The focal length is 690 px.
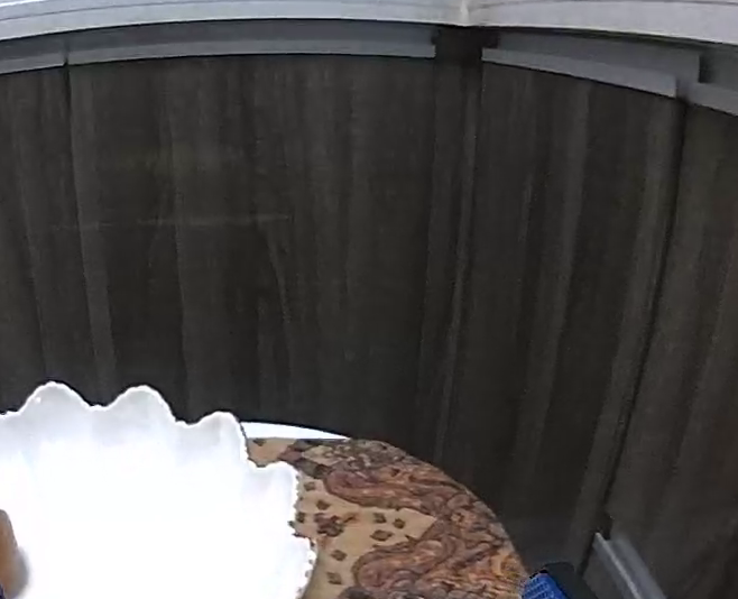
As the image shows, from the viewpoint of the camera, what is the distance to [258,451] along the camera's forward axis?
1.534ft

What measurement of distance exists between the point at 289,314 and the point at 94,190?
26.8 centimetres

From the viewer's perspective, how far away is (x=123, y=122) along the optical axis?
69.1 cm

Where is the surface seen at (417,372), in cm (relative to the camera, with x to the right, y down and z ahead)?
(6.2, 9.2, 87.4)

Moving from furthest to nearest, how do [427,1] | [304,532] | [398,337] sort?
1. [398,337]
2. [427,1]
3. [304,532]

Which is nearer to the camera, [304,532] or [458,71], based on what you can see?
[304,532]

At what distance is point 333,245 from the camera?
0.790 m

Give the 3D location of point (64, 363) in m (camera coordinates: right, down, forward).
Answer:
(-0.365, 0.074, 0.774)

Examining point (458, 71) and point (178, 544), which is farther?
point (458, 71)

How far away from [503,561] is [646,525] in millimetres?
135

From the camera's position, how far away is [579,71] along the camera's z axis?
1.676ft

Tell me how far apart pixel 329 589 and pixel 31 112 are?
583mm

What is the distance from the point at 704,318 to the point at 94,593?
0.388 meters

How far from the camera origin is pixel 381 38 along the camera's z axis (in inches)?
28.11

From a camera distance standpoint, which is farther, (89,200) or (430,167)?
(430,167)

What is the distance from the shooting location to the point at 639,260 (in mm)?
451

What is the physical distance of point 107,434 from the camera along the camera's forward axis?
1.319 ft

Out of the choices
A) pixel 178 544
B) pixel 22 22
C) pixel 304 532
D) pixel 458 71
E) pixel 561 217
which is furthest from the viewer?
pixel 458 71

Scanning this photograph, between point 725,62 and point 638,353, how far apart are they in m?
0.205

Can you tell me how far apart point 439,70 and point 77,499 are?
578mm

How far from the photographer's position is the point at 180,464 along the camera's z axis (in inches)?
15.31

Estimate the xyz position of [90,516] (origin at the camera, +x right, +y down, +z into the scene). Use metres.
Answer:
(-0.165, 0.129, 0.376)

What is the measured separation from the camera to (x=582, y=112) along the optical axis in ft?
1.681
